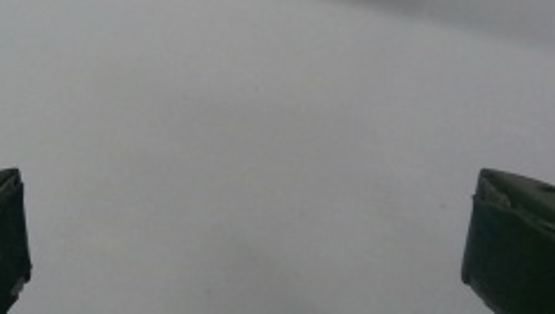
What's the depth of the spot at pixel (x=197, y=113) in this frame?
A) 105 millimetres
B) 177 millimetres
B

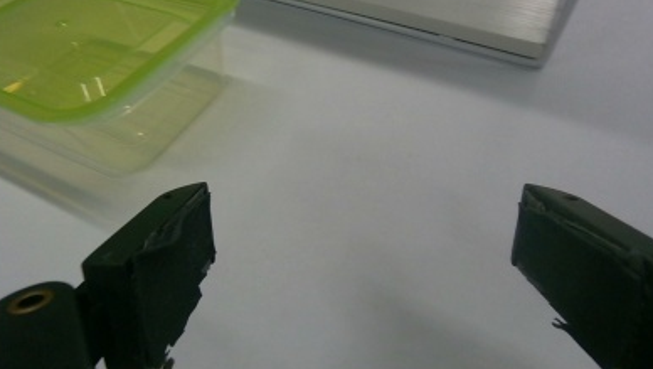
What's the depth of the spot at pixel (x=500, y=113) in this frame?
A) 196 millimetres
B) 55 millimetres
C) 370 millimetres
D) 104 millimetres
A

